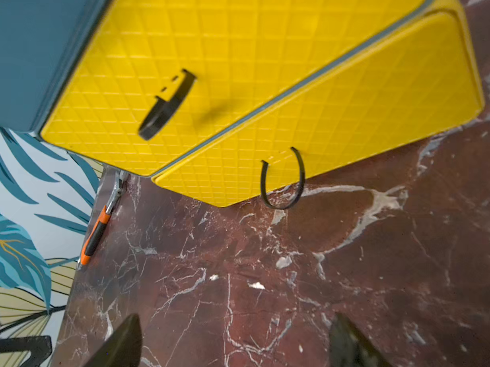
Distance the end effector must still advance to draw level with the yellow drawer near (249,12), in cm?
~4.0cm
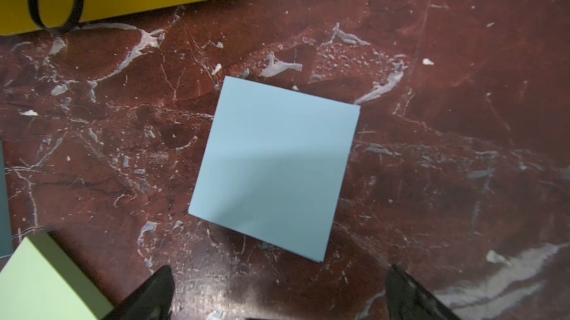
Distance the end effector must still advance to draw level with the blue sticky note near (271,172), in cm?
~3.8cm
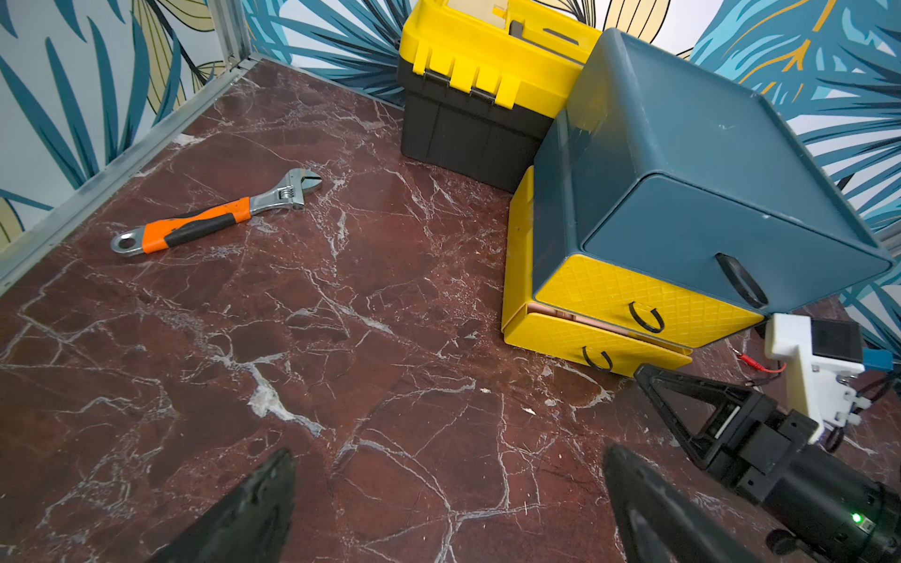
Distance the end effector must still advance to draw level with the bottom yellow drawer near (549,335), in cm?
~20.2cm
